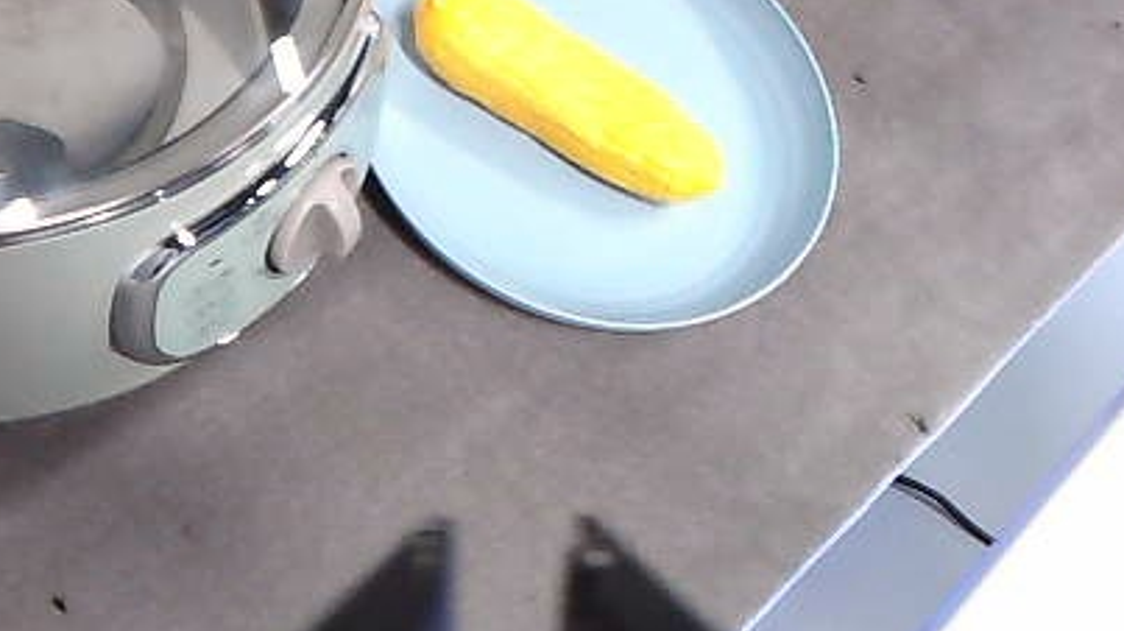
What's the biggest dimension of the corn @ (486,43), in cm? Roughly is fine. 13 cm
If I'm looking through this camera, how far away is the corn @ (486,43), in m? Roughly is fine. 0.48 m
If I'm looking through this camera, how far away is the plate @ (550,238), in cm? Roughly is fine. 48 cm
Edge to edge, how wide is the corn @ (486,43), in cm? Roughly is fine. 4 cm
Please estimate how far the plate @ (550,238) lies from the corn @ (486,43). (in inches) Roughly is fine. 3 in
